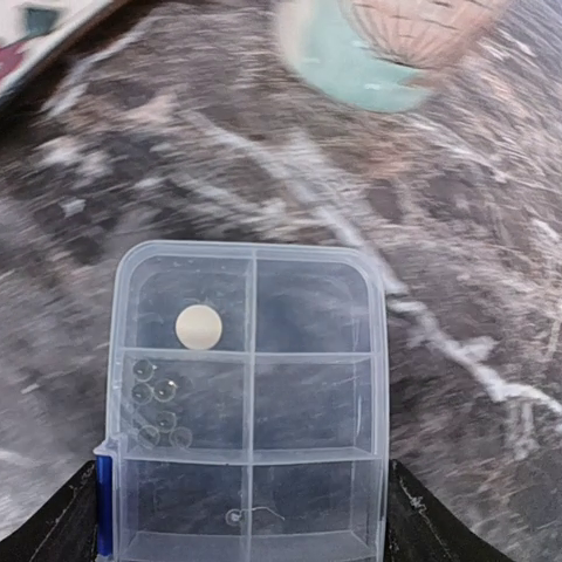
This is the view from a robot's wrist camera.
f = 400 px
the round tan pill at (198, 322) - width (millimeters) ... 13
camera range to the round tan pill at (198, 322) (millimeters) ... 110
